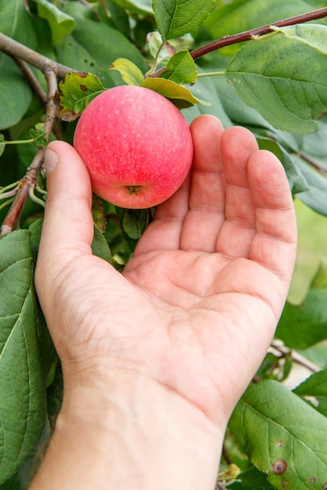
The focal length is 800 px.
**Question:** Determine whether pixel (x=91, y=12) or the leaf stem at (x=211, y=73) is closer to the camera.
**Answer:** The leaf stem at (x=211, y=73) sits closer.

**Question:** What is the depth value of pixel (x=254, y=272)?
**Answer:** Maybe 16.3 inches.

**Question:** Distance of the red apple from camera < 20 inches?
**Answer:** Yes

